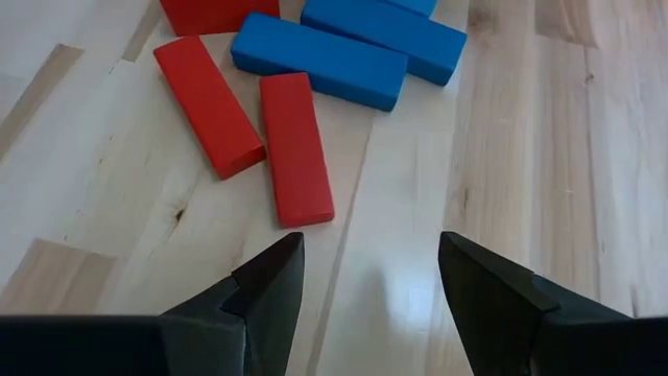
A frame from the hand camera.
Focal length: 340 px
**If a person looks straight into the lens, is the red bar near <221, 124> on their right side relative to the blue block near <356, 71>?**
Yes.

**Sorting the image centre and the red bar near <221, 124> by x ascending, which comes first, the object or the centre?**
The object.

